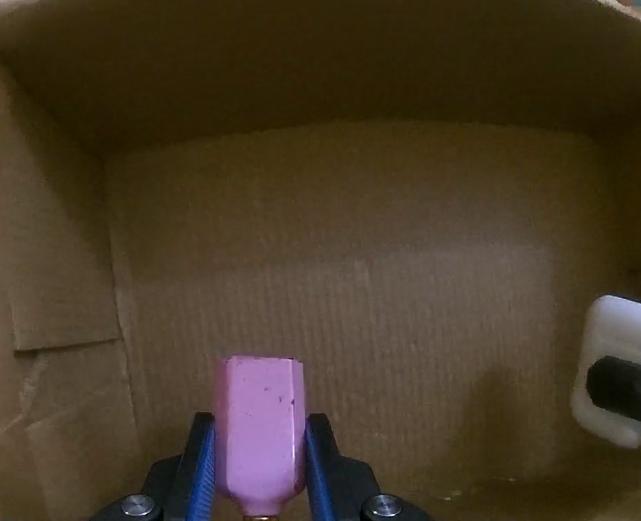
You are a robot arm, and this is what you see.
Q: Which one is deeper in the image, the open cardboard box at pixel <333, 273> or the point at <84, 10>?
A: open cardboard box at pixel <333, 273>
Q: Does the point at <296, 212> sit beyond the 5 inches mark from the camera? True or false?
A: True.
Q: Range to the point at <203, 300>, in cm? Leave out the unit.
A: 16.9
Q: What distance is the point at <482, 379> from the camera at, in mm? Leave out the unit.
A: 183
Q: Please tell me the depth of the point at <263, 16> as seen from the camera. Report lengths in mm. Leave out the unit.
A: 105
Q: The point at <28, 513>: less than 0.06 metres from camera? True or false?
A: False.
